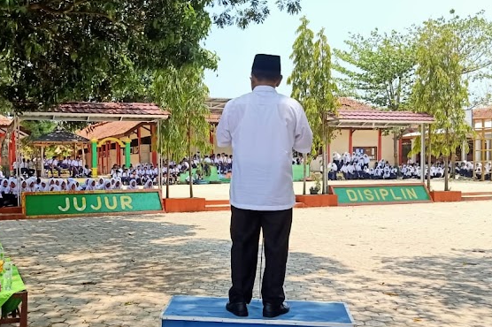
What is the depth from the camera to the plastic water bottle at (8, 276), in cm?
474.2
